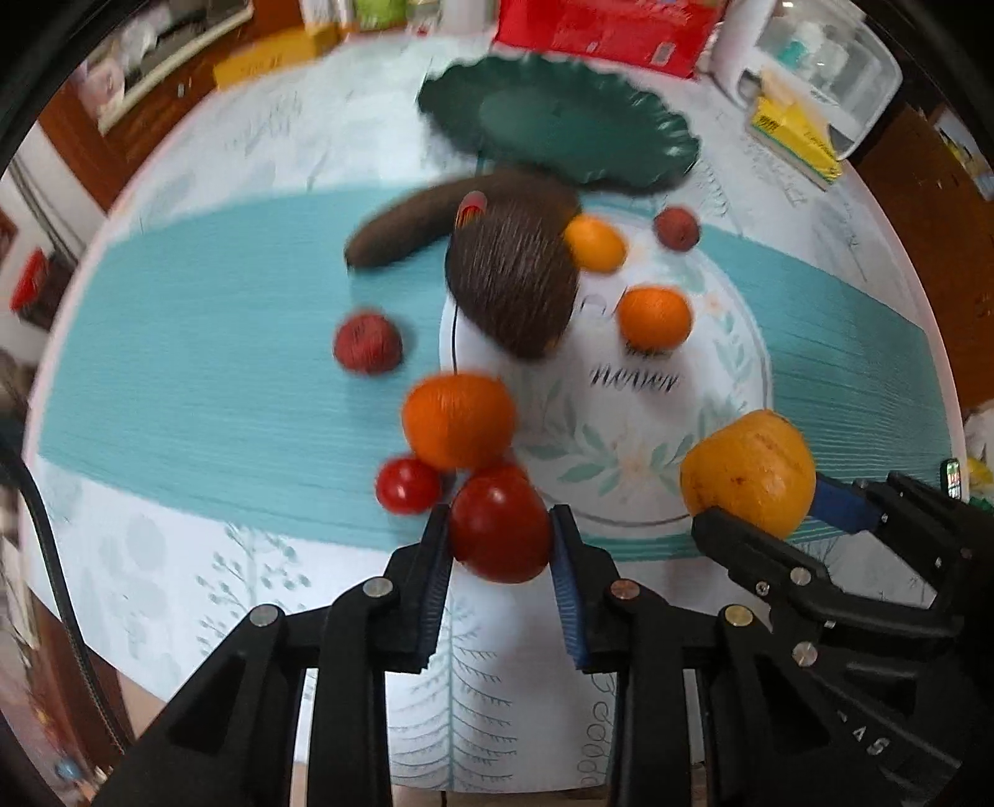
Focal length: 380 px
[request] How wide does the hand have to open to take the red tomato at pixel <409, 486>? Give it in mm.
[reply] Approximately 28 mm.
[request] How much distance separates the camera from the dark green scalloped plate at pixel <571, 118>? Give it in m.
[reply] Estimated at 0.251 m.
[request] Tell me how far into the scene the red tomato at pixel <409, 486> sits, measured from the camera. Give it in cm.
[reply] About 14.9 cm.
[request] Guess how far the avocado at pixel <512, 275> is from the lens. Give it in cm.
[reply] The depth is 14.5 cm.
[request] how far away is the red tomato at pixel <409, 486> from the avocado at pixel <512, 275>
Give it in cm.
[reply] Around 9.4 cm, point to point.
